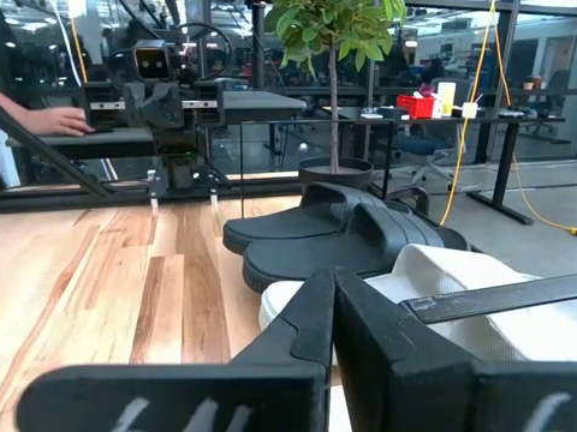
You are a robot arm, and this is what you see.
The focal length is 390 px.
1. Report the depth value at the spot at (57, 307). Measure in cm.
41.6 cm
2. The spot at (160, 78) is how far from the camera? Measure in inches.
21.8 in
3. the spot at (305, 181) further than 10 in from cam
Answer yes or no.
yes
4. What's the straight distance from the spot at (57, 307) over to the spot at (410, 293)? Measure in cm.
36.2 cm
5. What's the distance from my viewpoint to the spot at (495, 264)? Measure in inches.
12.2 in
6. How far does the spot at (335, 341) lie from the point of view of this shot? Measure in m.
0.089 m
